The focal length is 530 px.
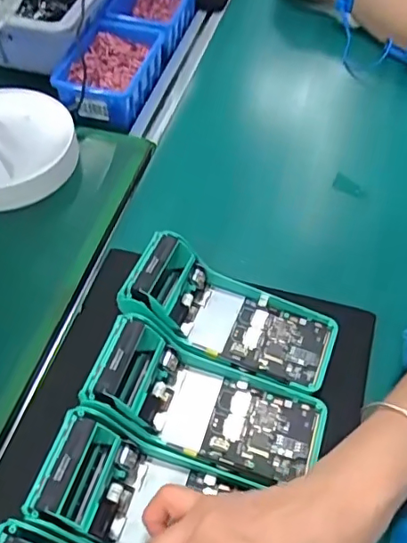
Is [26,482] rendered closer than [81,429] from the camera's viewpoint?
No

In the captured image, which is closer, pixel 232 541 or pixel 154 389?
pixel 232 541

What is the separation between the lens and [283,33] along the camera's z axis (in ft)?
2.64

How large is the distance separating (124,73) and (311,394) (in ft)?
1.44

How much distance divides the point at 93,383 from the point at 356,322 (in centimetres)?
24.0

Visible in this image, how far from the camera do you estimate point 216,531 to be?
273mm

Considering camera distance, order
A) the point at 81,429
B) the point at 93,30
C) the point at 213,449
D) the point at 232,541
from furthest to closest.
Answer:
the point at 93,30 → the point at 213,449 → the point at 81,429 → the point at 232,541

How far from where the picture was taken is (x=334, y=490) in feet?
0.96

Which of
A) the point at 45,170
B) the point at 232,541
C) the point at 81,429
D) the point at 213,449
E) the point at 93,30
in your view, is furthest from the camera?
the point at 93,30

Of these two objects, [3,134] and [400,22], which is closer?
[3,134]

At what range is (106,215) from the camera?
0.56 m

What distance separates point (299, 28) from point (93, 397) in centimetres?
68.1

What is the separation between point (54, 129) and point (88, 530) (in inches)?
15.94

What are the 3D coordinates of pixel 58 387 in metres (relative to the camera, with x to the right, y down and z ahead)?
(-0.120, 0.096, 0.426)

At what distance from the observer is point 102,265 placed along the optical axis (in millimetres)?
495

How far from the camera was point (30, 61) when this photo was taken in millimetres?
660

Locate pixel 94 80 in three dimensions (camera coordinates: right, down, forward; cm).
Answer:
(-12.7, -22.2, 62.3)

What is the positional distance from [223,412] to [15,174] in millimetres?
328

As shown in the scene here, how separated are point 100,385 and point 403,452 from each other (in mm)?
196

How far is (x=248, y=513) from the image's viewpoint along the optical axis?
281 millimetres

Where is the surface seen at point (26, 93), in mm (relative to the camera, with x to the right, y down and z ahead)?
(-192, -192, 573)

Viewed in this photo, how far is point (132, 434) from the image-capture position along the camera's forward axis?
14.08 inches

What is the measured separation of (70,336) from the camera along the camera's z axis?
45.0cm
